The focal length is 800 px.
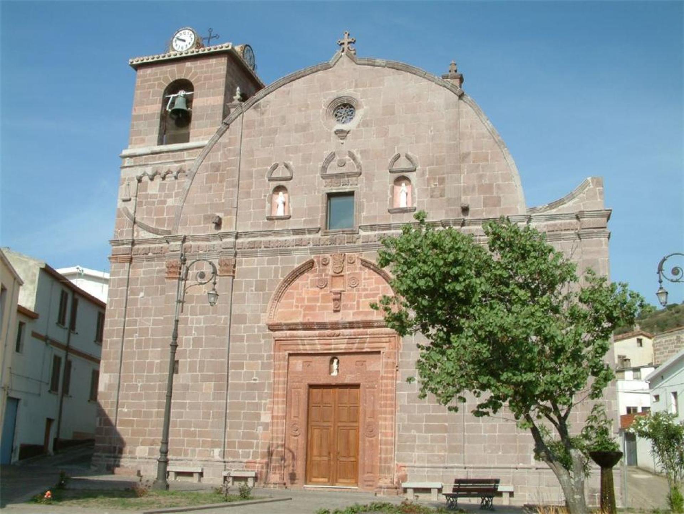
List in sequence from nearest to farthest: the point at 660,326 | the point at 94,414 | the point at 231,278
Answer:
the point at 231,278 < the point at 94,414 < the point at 660,326

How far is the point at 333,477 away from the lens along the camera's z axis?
901 inches

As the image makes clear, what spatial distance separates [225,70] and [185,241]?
7099 mm

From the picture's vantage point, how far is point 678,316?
261 feet

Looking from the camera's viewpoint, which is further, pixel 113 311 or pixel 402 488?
pixel 113 311

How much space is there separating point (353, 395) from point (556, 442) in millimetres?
6928

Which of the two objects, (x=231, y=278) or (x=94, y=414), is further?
(x=94, y=414)

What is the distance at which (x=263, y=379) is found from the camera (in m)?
23.9

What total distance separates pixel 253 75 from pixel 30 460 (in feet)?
54.8

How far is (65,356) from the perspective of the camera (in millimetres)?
32750

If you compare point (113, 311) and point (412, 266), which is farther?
point (113, 311)

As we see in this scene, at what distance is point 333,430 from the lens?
2330 cm

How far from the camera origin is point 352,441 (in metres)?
23.1

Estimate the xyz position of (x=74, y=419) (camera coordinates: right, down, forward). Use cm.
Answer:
(-1133, 687, 3375)

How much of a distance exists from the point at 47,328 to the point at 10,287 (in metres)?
12.8

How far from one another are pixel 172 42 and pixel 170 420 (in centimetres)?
1485

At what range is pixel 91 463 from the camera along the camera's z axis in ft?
84.3

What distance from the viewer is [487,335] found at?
47.3ft

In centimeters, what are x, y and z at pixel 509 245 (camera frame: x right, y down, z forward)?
(332, -23, 1578)

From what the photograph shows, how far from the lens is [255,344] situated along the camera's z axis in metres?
24.3

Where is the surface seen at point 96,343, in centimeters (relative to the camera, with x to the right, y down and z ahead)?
(-1107, 391, 3597)

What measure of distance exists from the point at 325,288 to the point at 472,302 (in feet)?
31.5

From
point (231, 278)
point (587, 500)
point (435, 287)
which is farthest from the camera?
point (231, 278)
